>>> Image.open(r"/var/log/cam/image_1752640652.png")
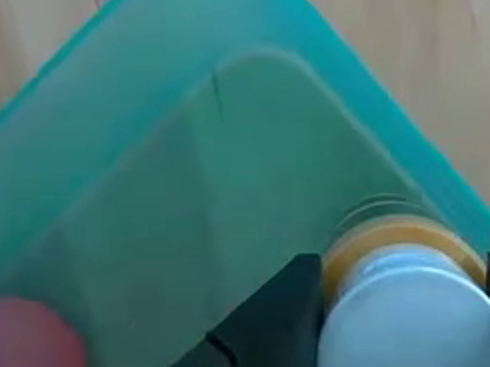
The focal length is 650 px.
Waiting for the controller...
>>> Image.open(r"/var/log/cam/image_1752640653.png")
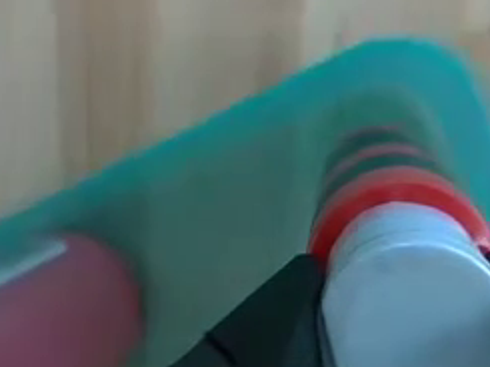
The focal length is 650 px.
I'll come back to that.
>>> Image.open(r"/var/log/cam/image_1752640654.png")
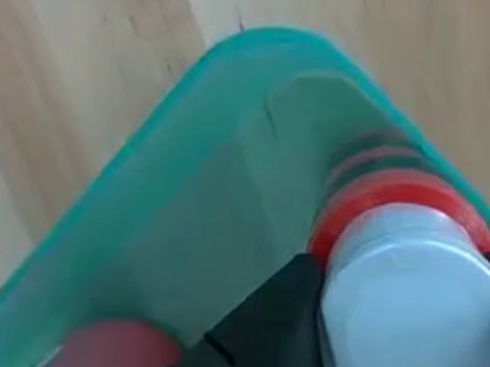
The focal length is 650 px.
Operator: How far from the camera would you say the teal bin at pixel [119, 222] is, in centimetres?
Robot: The teal bin at pixel [119, 222] has a depth from the camera of 20.2 centimeters.
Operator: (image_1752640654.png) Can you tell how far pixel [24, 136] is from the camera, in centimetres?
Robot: The depth of pixel [24, 136] is 20.5 centimeters.
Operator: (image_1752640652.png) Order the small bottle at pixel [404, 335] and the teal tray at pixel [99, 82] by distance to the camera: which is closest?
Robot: Comparing how far the small bottle at pixel [404, 335] and the teal tray at pixel [99, 82] are from the camera, the nearer is the small bottle.
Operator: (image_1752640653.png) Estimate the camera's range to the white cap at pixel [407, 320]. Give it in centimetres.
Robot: Along the camera's viewing axis, the white cap at pixel [407, 320] is 8.5 centimeters out.
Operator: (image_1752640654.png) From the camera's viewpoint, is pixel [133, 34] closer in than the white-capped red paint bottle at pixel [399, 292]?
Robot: No
